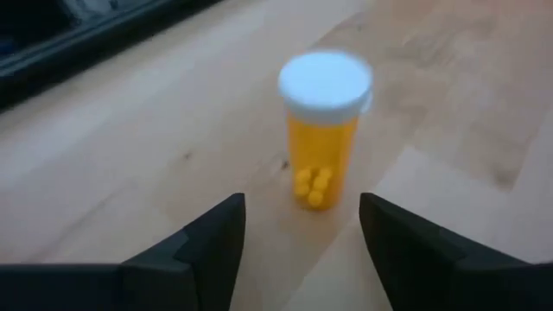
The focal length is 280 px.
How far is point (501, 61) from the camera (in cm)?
18.0
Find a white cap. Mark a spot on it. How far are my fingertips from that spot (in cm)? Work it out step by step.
Where the fingertips would meet: at (304, 207), depth ≈ 11.0 cm
White cap: at (325, 78), depth ≈ 8.1 cm
Ahead = object depth - fingertip depth = 8.1 - 11.0 = -2.9 cm
Right of the fingertips ≈ 0.3 cm
Down from the fingertips ≈ -4.2 cm
Distance = sqrt(ahead^2 + right^2 + down^2) = sqrt((-2.9)^2 + 0.3^2 + (-4.2)^2) = 5.1 cm
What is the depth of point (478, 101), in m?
0.16
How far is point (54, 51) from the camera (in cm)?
18.2
